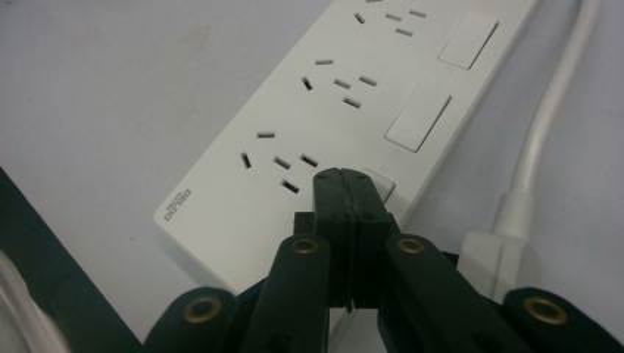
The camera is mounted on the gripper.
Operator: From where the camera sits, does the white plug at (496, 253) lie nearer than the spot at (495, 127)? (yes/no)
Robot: Yes.
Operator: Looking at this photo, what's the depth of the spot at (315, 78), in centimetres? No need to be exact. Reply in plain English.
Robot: The range from the camera to the spot at (315, 78) is 14 cm.
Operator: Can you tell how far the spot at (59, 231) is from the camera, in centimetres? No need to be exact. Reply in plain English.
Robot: From the viewpoint of this photo, the spot at (59, 231) is 17 cm away.
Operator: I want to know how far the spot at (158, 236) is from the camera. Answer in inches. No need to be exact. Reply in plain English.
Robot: The spot at (158, 236) is at a depth of 6 in.
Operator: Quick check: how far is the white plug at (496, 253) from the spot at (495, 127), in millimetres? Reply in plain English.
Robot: The vector from the white plug at (496, 253) to the spot at (495, 127) has a length of 75 mm.
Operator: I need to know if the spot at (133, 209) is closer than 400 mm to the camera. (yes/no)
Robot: Yes.
